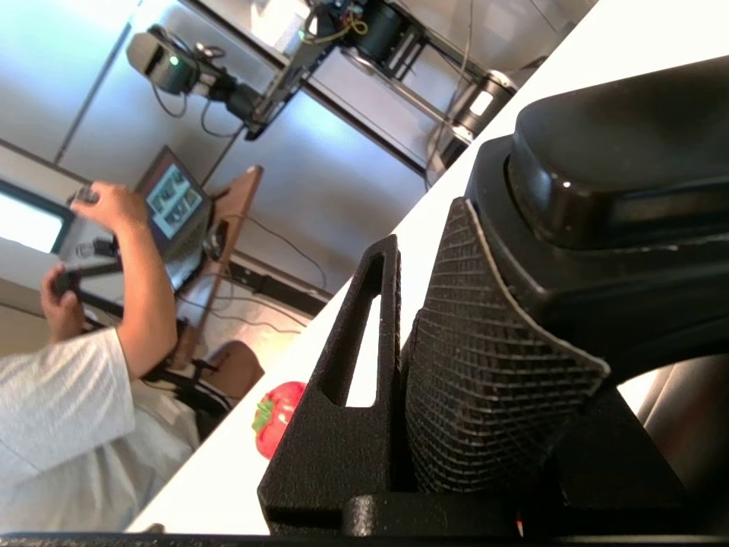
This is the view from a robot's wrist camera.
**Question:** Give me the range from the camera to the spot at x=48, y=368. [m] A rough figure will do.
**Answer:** 0.82 metres

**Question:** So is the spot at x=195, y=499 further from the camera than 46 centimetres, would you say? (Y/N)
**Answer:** Y

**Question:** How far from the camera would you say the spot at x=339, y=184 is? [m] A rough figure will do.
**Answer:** 1.71 metres

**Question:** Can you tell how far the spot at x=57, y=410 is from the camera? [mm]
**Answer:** 807 millimetres

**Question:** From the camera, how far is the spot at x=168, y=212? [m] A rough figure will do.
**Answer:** 1.39 metres

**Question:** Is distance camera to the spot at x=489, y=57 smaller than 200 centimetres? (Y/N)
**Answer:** Y

